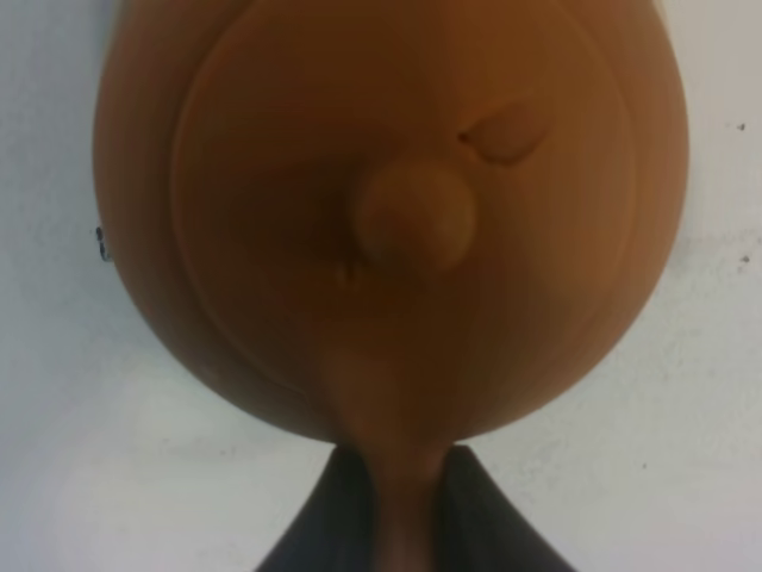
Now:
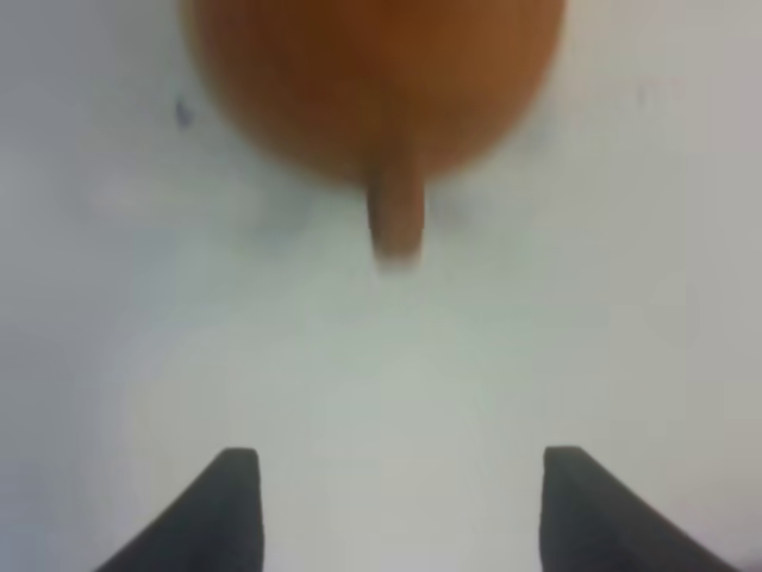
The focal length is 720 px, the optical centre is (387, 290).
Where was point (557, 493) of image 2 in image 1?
on the gripper
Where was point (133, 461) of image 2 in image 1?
out of view
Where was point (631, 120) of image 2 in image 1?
[690, 253]
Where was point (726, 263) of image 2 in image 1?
out of view
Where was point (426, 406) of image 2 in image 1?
out of view
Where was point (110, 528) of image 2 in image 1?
out of view
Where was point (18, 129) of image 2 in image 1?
out of view
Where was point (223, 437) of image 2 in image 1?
out of view
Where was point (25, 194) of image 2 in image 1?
out of view
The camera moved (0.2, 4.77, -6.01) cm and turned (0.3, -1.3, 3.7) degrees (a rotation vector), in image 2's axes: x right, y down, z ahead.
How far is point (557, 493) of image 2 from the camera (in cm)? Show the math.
Match in image 1: it moves with the camera, so can't triangulate
Depth ≈ 11.1 cm
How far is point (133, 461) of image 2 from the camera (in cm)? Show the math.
Match in image 1: out of view, so can't triangulate
Depth ≈ 28.6 cm
